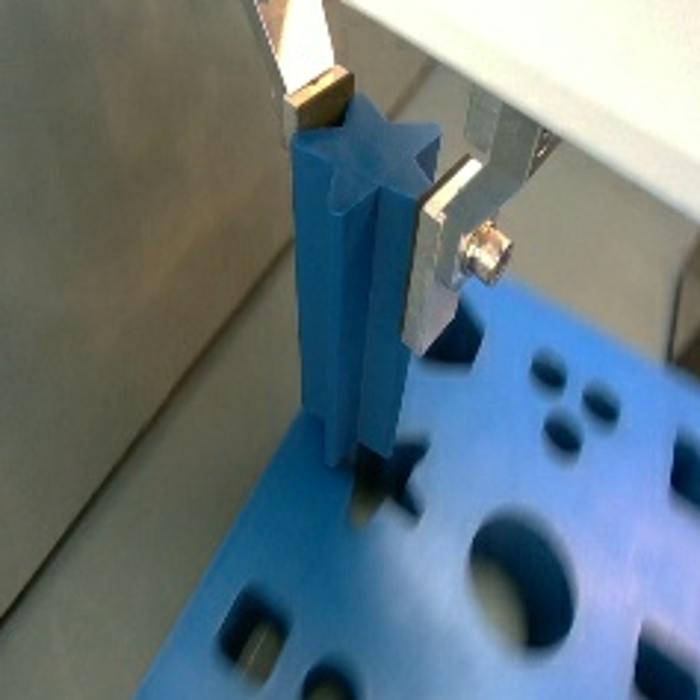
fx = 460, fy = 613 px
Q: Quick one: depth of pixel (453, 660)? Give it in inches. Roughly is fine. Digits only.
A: 7
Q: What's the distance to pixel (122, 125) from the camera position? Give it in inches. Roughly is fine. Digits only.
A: 10
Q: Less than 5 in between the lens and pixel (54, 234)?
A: no
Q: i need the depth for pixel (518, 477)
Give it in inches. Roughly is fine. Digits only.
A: 8
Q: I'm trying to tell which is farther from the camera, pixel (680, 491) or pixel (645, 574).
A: pixel (680, 491)
